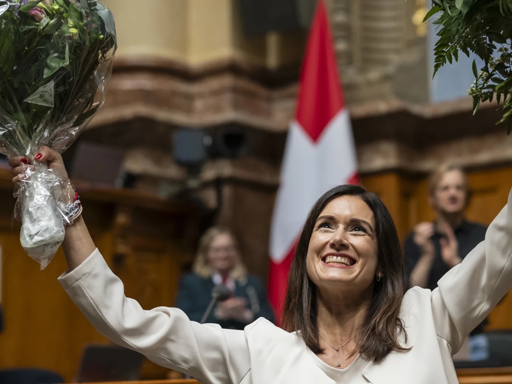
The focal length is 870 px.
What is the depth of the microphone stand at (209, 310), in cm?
306.1
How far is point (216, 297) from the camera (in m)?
3.283
